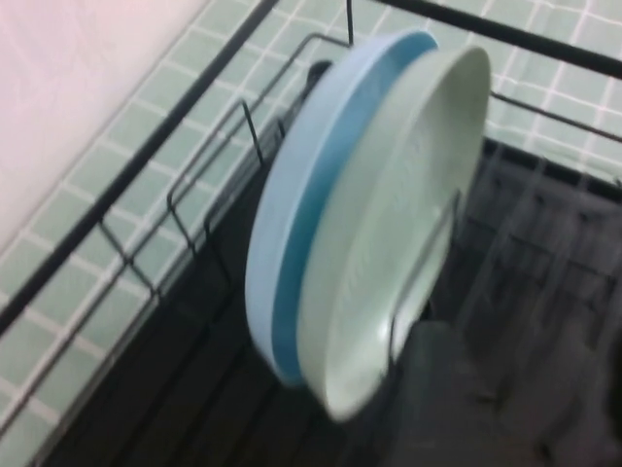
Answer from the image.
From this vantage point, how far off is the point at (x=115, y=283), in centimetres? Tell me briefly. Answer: I'd say 43.5 centimeters.
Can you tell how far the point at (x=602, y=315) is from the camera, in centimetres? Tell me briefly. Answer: That's 36.6 centimeters.
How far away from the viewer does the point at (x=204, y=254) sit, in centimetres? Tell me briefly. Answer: It's roughly 42.7 centimeters from the lens.
